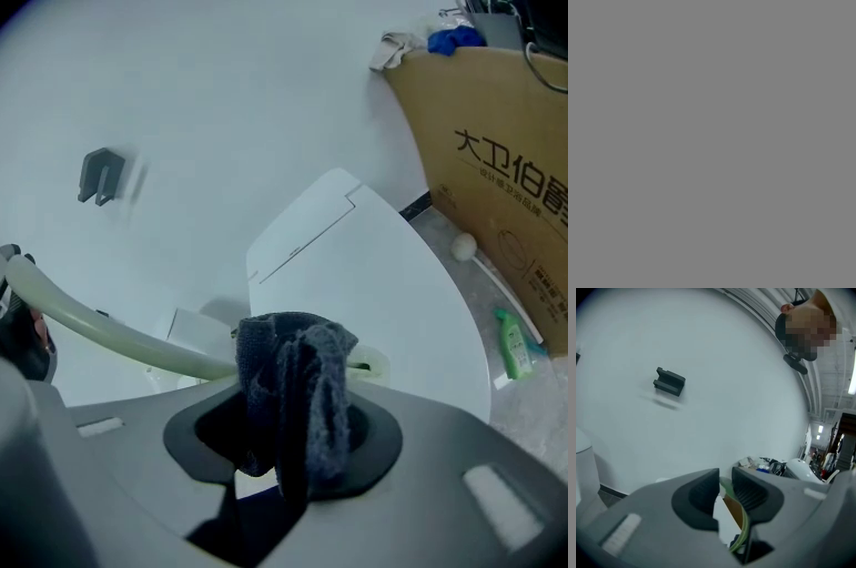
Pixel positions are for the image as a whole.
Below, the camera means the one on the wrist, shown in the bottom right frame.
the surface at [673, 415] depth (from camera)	51 centimetres
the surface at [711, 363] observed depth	53 centimetres
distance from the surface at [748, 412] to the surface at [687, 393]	54 centimetres
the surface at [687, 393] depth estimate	52 centimetres
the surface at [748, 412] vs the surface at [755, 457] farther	the surface at [755, 457]
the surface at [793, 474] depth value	47 centimetres
